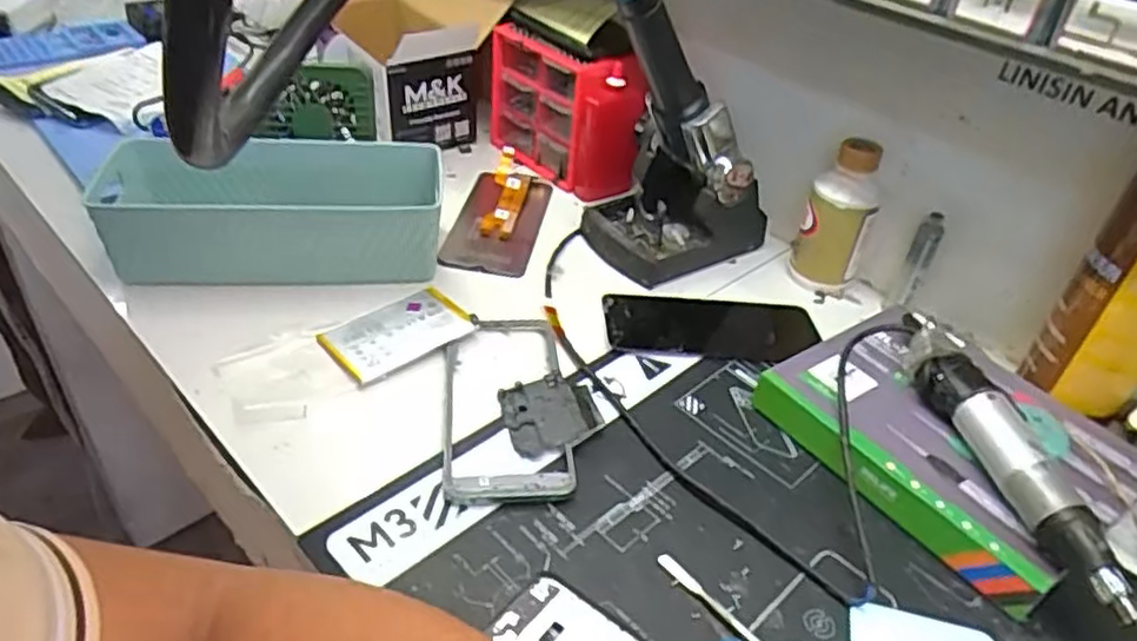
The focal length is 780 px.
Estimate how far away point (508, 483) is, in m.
0.49
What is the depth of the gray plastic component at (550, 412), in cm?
49.3
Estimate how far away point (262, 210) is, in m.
0.55
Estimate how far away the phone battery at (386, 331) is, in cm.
53.9
